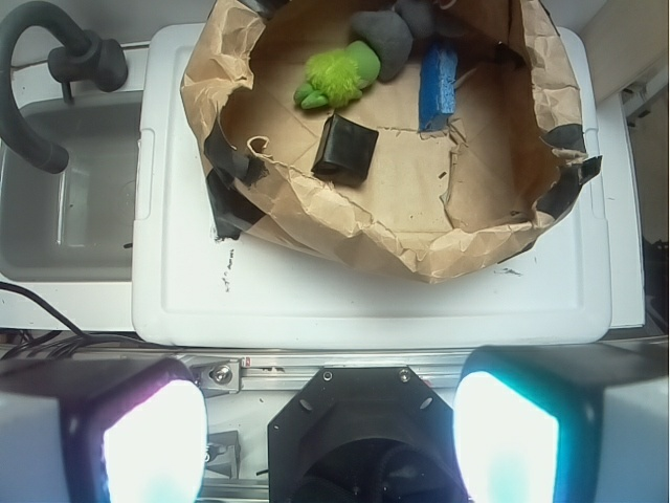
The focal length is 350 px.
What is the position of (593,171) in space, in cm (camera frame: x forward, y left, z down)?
(16.8, -14.2, -4.4)

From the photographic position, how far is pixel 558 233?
0.284 metres

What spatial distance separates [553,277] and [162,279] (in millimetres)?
330

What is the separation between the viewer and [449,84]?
0.273 metres

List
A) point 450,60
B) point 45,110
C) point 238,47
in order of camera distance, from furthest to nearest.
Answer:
point 45,110, point 450,60, point 238,47

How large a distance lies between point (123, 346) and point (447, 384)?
0.277 metres

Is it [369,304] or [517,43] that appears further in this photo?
[369,304]

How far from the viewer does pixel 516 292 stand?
28.0 cm

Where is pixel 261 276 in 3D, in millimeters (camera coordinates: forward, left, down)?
(288, 48, 16)

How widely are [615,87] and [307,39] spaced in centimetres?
26.8

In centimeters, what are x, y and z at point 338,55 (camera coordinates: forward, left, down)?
(26.8, -1.6, -16.0)

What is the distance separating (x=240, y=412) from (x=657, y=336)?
370 millimetres

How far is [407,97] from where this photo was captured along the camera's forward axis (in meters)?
0.297

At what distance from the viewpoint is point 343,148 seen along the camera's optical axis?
10.52 inches

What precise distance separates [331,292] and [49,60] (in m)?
0.338

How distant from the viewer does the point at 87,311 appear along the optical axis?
298 millimetres

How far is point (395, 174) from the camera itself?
29.4 cm

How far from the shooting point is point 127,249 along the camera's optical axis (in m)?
0.309

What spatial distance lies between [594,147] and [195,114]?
0.327m

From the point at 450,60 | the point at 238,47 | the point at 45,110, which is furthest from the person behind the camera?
the point at 45,110

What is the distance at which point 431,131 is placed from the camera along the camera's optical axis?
0.966 ft

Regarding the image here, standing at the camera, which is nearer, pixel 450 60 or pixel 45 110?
pixel 450 60
